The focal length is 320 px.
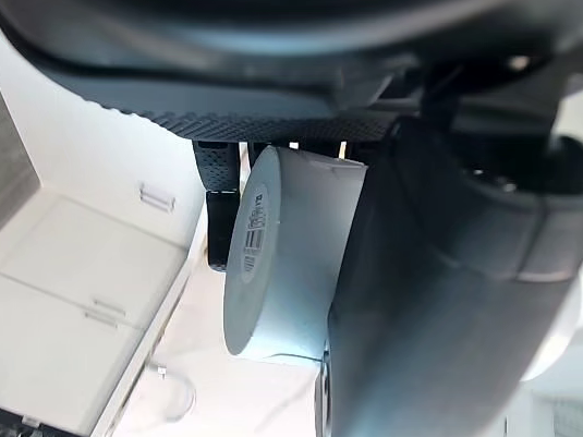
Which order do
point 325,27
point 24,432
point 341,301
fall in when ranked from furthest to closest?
point 24,432 > point 341,301 > point 325,27

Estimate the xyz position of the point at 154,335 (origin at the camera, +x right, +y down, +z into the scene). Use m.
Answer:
(-0.591, 0.503, 1.377)

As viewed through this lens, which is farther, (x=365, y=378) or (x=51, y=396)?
(x=51, y=396)

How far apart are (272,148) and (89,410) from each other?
1.533 m

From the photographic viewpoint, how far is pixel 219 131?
0.093m

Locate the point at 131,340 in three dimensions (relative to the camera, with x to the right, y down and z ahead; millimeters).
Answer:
(-674, 515, 1343)

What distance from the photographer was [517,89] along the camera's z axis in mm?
46

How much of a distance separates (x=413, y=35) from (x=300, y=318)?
59 millimetres

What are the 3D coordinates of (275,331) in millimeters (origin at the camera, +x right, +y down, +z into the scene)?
(-4, 27, 77)

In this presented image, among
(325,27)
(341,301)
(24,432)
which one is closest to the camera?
(325,27)

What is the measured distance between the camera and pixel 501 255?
42mm

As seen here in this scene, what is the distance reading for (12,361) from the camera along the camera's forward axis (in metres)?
1.189

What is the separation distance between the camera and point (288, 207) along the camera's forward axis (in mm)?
81

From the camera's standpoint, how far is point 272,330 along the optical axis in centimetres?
7.7

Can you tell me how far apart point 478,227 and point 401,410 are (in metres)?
0.036

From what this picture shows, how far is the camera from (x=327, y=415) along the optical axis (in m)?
0.070

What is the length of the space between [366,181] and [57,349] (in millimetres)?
1611

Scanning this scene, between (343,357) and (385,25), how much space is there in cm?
5.6

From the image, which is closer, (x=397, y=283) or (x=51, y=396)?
(x=397, y=283)

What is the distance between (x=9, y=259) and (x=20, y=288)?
136mm

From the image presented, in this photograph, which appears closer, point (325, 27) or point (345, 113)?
point (325, 27)

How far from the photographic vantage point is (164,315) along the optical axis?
1440 millimetres

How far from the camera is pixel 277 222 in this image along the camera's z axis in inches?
3.16
